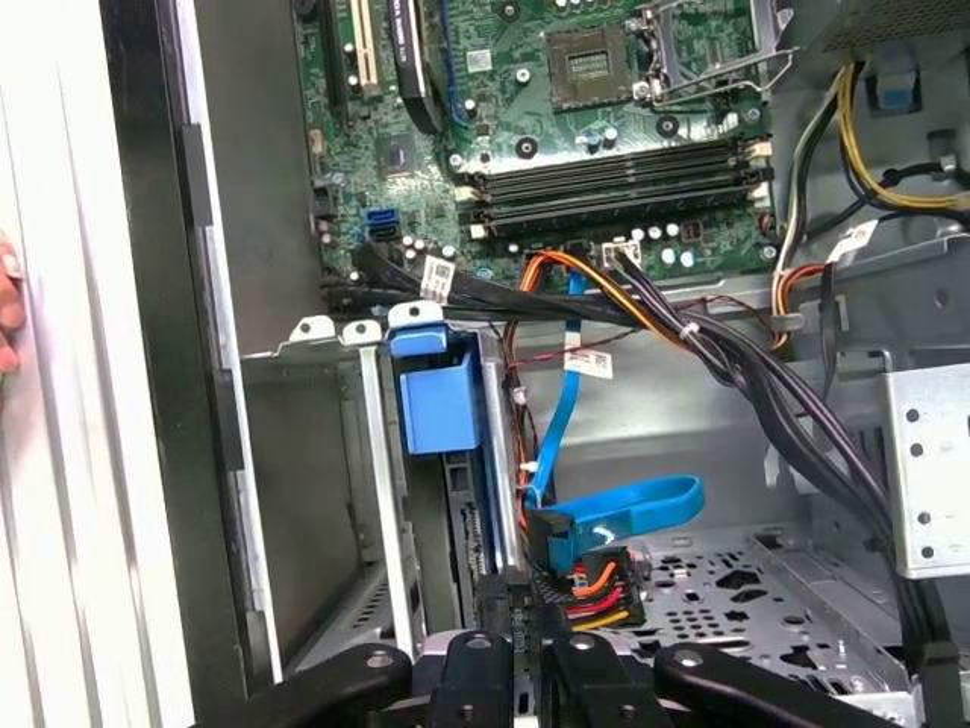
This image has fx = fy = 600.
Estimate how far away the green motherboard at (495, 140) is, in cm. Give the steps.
Actual span ≈ 24.4 cm
Edge pixels: (309, 142), (767, 138)
Span in pixels = √((767 − 309)² + (142 − 138)²) = 458 px
Depth = focal length × actual span / span in pixels = 600 × 24.4 / 458 = 32.0 cm
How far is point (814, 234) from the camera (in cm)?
31.6
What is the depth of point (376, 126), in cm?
33.3
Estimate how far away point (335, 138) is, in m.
0.335
